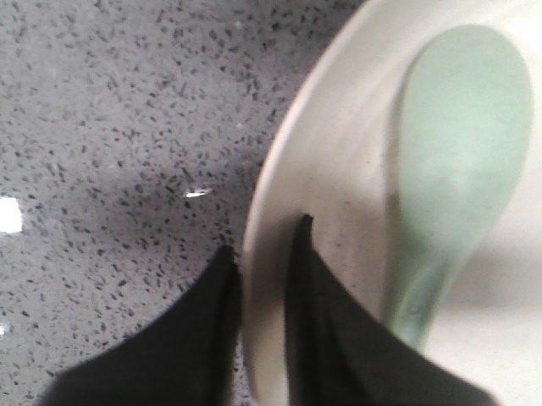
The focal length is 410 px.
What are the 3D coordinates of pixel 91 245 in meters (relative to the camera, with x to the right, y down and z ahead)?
(-0.063, 0.022, 0.146)

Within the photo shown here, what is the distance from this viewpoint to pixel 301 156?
0.399ft

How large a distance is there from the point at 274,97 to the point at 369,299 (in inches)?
3.01

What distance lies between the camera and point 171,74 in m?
0.135

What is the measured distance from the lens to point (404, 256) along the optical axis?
14.0 cm

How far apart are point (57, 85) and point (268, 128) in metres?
0.072

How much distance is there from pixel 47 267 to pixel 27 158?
3.9 centimetres

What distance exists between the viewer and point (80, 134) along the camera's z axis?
0.462 feet

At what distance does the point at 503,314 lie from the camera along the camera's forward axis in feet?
0.437

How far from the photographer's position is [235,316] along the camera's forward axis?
0.102m

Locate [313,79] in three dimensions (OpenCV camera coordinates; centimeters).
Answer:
(1.1, -2.8, 11.1)

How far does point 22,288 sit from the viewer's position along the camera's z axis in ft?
0.497

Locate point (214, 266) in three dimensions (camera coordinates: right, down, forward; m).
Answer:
(-0.014, 0.020, 0.102)

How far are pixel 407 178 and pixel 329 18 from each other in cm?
5.6

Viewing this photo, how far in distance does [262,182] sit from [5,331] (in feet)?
0.386

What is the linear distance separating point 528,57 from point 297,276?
90 millimetres

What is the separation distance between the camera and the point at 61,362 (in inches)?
6.07

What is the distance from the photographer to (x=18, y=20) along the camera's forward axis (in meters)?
0.137
